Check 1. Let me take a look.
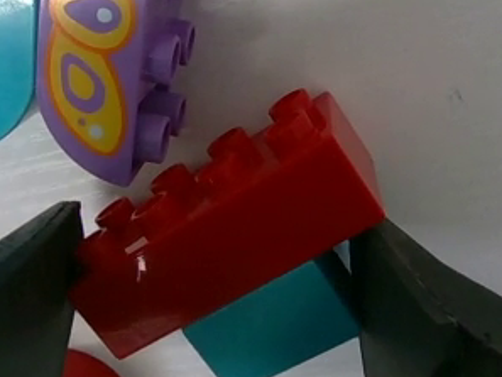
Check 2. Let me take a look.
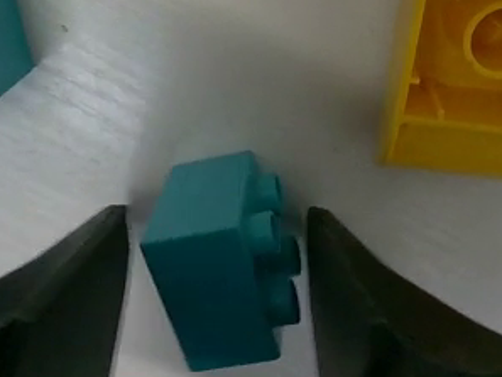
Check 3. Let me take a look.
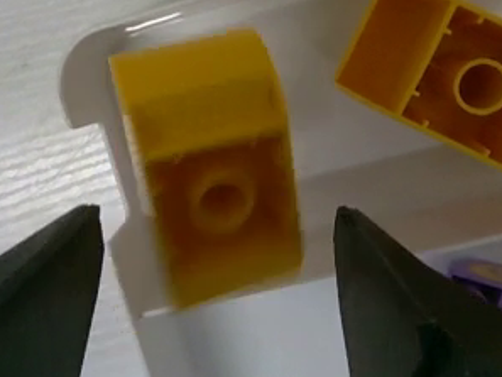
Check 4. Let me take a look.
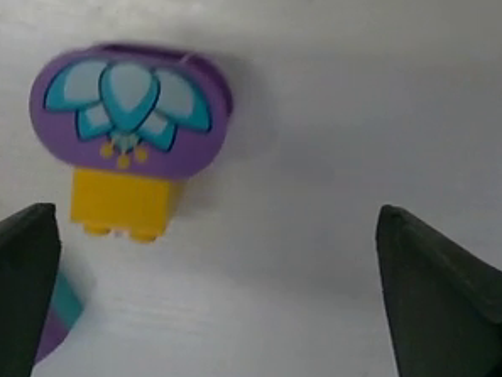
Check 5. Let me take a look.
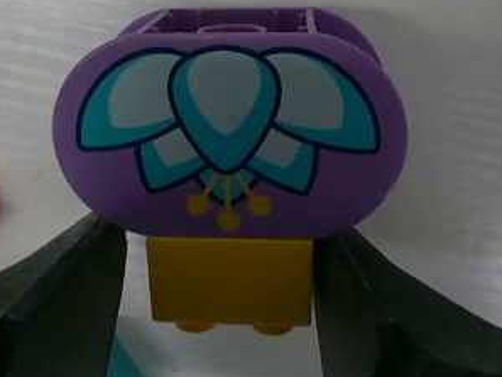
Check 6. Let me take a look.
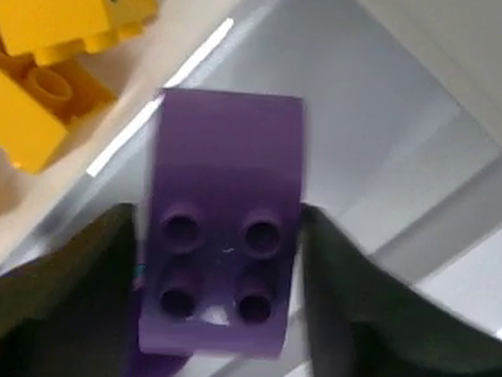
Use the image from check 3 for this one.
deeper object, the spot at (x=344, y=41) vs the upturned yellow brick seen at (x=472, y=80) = spot at (x=344, y=41)
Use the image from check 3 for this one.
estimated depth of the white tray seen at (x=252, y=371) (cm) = 22.4
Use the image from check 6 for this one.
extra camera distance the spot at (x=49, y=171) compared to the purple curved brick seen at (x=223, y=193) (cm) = 7.9
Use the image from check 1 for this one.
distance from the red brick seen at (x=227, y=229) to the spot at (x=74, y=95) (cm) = 3.6
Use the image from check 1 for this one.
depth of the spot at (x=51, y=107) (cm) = 11.8
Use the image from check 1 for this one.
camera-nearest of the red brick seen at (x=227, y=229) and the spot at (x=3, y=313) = spot at (x=3, y=313)
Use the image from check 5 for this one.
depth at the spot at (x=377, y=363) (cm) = 7.7
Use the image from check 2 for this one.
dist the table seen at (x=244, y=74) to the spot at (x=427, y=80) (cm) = 3.9
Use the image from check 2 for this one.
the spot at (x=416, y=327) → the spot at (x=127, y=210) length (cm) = 8.7
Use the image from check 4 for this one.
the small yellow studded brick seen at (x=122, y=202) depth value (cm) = 21.5
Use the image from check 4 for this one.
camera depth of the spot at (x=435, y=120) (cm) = 23.4
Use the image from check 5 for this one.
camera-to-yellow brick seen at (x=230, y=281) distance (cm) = 12.8
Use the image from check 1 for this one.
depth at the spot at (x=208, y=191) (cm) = 12.4
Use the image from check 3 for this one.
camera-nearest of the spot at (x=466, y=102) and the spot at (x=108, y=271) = spot at (x=466, y=102)
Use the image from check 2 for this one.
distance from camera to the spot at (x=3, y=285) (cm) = 9.9
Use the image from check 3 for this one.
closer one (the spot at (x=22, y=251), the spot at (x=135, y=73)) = spot at (x=22, y=251)
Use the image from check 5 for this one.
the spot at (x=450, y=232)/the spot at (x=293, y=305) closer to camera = spot at (x=293, y=305)
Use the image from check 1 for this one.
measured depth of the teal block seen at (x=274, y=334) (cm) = 13.7
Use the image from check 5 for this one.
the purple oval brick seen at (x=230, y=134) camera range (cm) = 11.2
